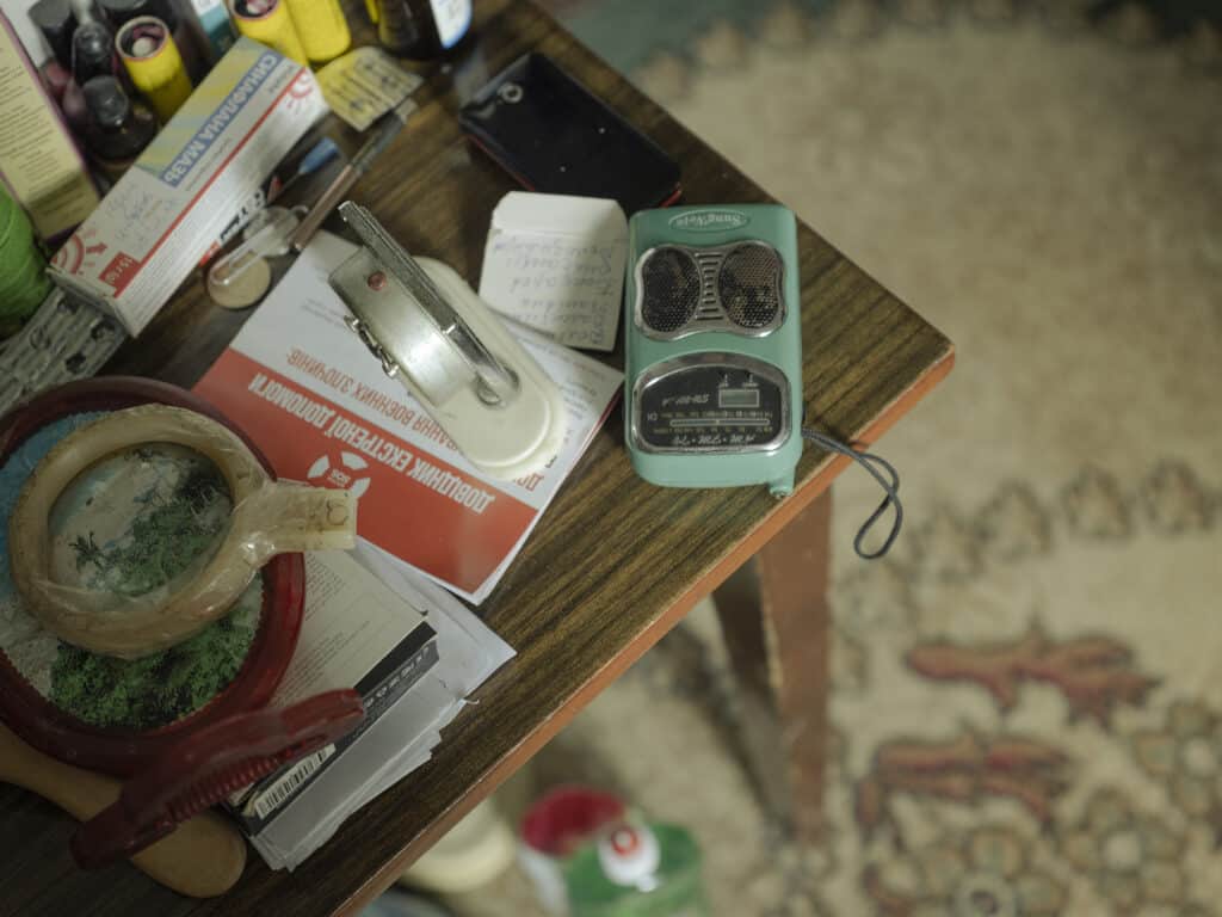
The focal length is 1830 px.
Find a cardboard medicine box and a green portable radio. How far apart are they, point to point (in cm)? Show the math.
Cardboard medicine box: pixel (190, 185), depth: about 82.6 cm
Green portable radio: pixel (713, 346), depth: about 76.3 cm
Difference in the image plane: about 24.5 cm
Depth difference = 82.6 - 76.3 = 6.3 cm
Distance = sqrt(difference in the image plane^2 + depth difference^2) = sqrt(24.5^2 + 6.3^2) = 25.3 cm
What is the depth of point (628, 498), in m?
0.788
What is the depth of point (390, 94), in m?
0.875
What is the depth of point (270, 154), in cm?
85.1
